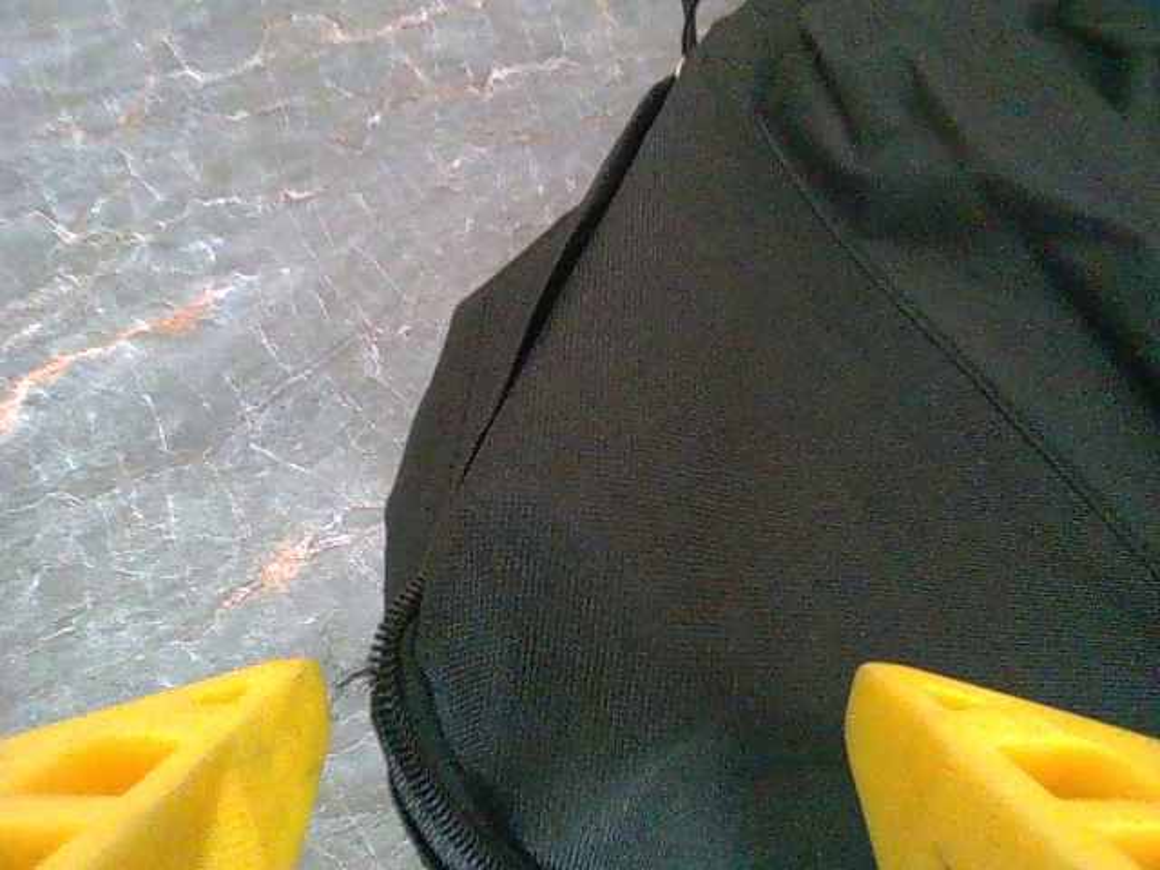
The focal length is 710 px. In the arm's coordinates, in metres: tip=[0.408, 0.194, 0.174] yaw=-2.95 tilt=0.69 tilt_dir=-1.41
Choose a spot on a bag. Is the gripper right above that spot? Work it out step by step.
Bag: at (803, 412)
Going straight down, the gripper lands at: (584, 672)
Gap right in the picture ≈ 0.049 m
Gap up in the picture ≈ 0.054 m
Picture right, in the arm's axes = (cos(yaw), sin(yaw)) = (cos(-2.95), sin(-2.95)) = (-0.982, -0.190)
Picture up, in the arm's axes = (-sin(yaw), cos(yaw)) = (0.190, -0.982)
Move = gap right · picture right + gap up · picture up = 0.049 · (-0.982, -0.190) + 0.054 · (0.190, -0.982) = (-0.038, -0.062) m
Goal = tip + move = (0.408, 0.194) + (-0.038, -0.062) = (0.370, 0.132) m
Distance to move = √((-0.038)² + (-0.062)²) = 0.073 m
Lined up (within 0.02 m)? 0.073 ≥ 0.02, so no
